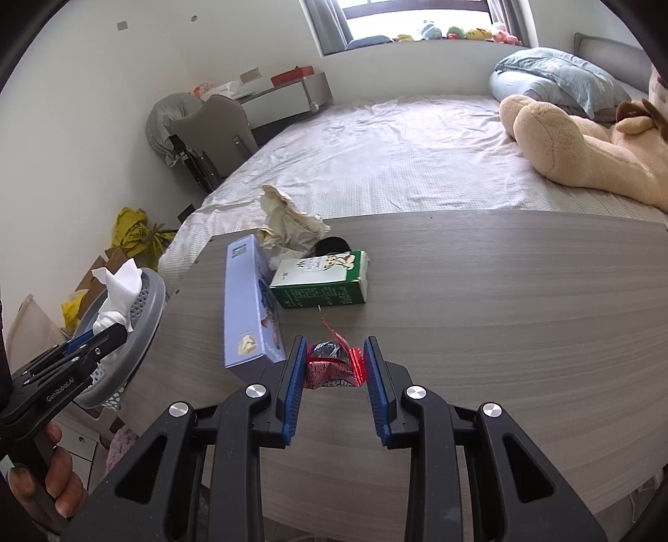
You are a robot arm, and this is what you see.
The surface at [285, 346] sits 0.207 meters from the camera.
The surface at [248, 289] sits 0.200 meters from the camera.
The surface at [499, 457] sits 0.042 meters from the camera.
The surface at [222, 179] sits 1.363 meters from the camera.
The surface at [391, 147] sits 0.673 meters from the camera.
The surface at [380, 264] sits 0.239 meters from the camera.
